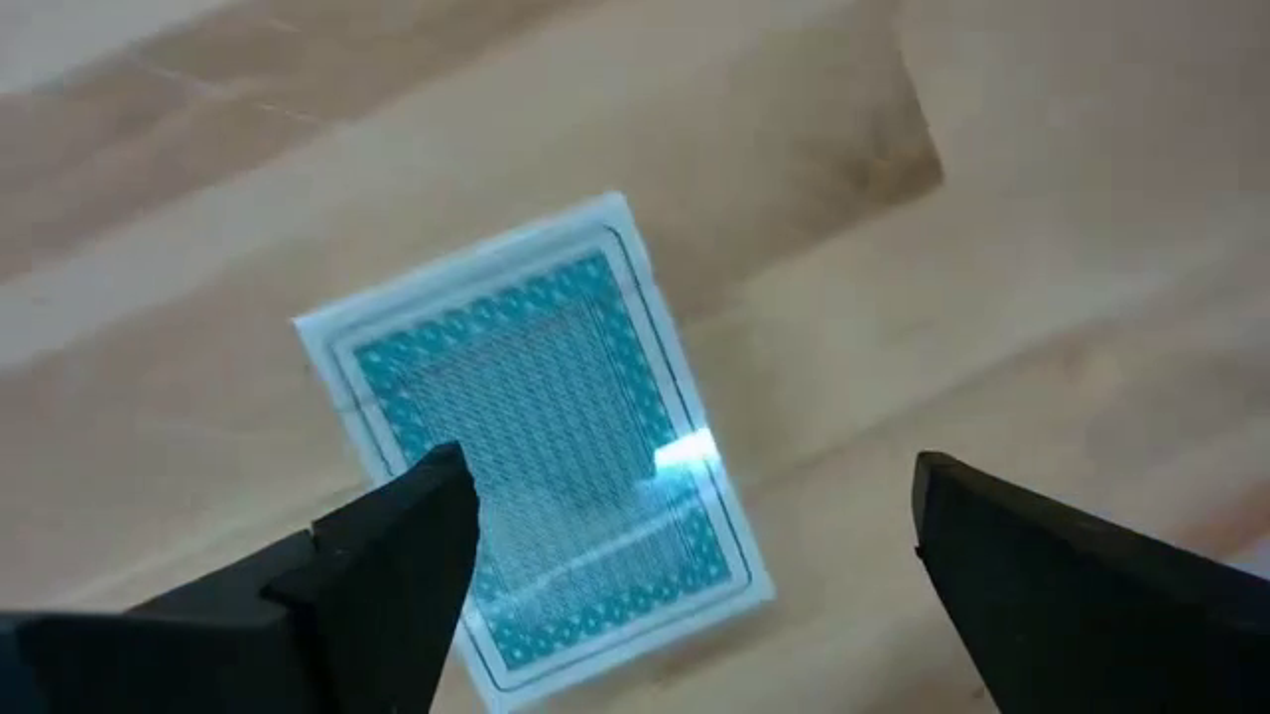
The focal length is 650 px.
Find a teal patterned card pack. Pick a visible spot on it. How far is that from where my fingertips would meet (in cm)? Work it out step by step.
Where the fingertips would meet: pixel (700, 476), depth ≈ 11.0 cm
Teal patterned card pack: pixel (508, 356), depth ≈ 13.2 cm
Ahead = object depth − fingertip depth = 13.2 − 11.0 = 2.2 cm
Right of the fingertips ≈ -3.7 cm
Down from the fingertips ≈ -2.1 cm
Total distance = √(ahead² + right² + down²) = √(2.2² + (-3.7)² + (-2.1)²) = 4.8 cm
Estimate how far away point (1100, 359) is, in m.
0.154
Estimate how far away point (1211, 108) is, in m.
0.150
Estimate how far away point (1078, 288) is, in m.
0.150
